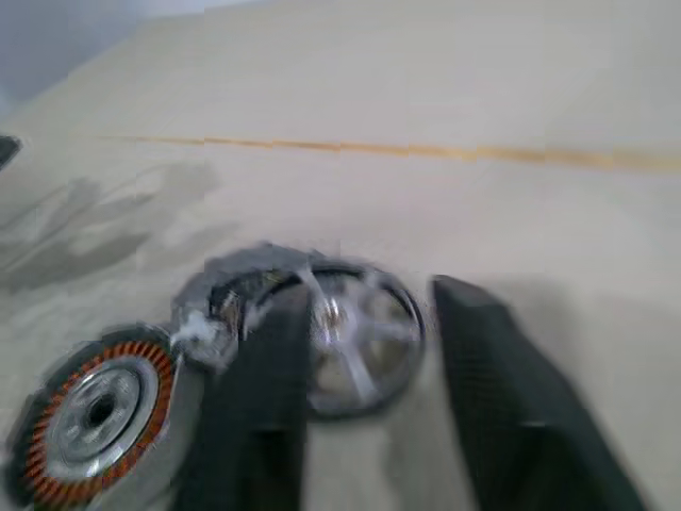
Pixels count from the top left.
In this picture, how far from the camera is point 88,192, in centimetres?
The camera is 40.3 cm from point 88,192.
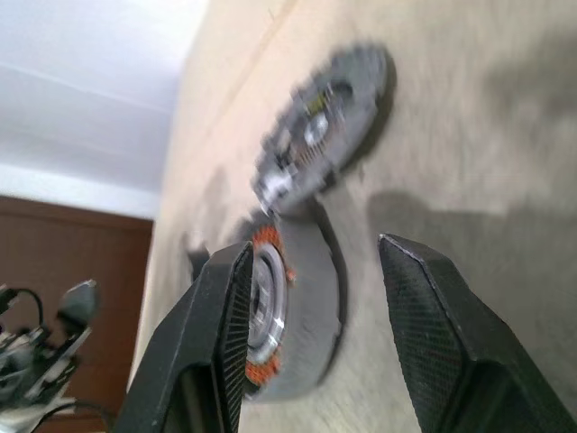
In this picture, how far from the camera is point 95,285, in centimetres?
The camera is 30.8 cm from point 95,285.
